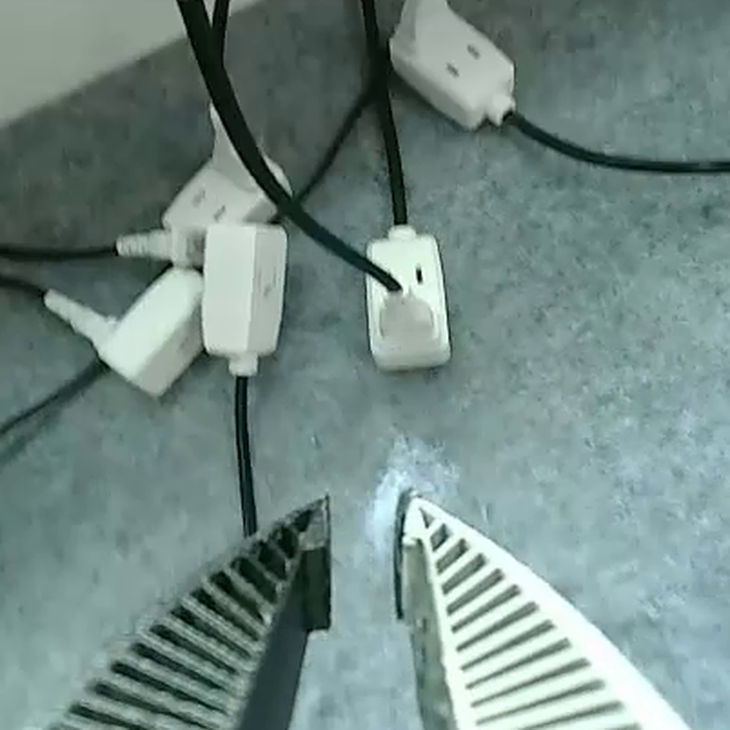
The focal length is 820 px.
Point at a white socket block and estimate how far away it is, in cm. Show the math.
Position in the image: (411, 318)
Edges: (400, 227), (411, 368)
Span in pixels = sqrt((411 - 400)^2 + (368 - 227)^2) = 141 px
Physical span ≈ 5.7 cm
Depth = focal length * physical span / span in pixels = 820 * 5.7 / 141 = 33.1 cm
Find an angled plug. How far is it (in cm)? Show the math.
Position in the image: (246, 255)
Edges: (241, 375), (246, 226)
Span in pixels = sqrt((246 - 241)^2 + (375 - 226)^2) = 149 px
Physical span ≈ 5.6 cm
Depth = focal length * physical span / span in pixels = 820 * 5.6 / 149 = 30.8 cm
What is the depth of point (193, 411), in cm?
33.1
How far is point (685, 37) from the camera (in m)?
0.346
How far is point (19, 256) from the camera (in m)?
0.359
